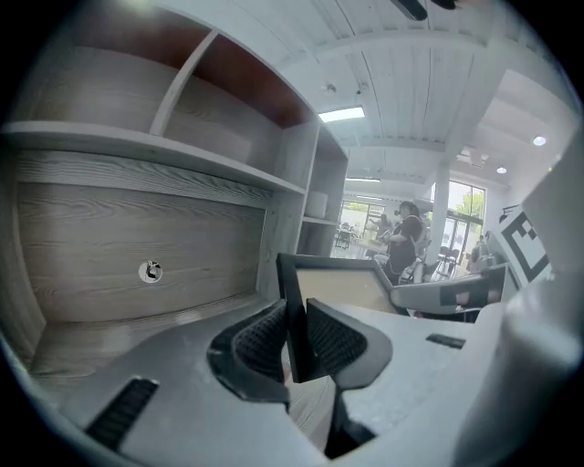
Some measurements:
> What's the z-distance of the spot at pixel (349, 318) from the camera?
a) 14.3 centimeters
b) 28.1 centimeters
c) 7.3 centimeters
c
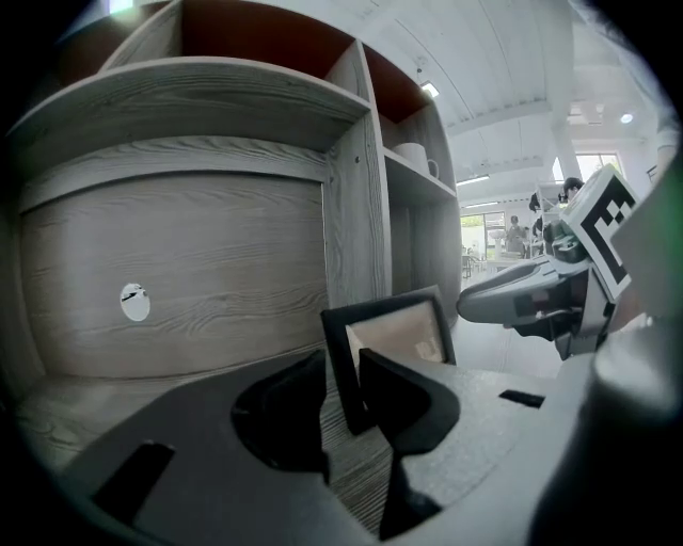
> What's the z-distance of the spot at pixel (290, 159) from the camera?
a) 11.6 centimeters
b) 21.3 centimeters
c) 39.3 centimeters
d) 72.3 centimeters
b
